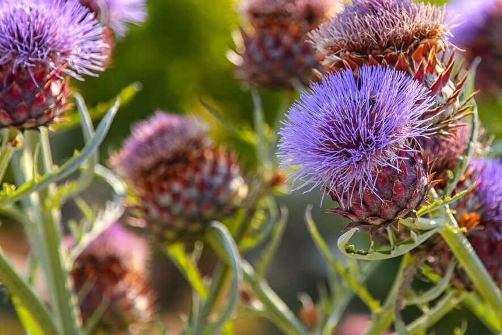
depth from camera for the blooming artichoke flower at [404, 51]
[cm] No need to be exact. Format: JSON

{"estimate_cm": 42}

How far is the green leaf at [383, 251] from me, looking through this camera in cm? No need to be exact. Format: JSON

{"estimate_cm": 40}

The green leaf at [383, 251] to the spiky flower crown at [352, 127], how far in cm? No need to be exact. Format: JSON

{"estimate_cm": 5}

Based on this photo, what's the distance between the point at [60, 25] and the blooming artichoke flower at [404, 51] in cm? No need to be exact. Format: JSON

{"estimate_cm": 15}

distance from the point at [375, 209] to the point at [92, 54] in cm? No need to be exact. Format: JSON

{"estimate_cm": 15}

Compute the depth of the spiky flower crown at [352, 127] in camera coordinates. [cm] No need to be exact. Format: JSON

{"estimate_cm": 39}

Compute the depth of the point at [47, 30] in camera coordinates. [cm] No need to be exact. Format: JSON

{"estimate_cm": 45}

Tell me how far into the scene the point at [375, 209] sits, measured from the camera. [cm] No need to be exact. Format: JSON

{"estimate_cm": 40}

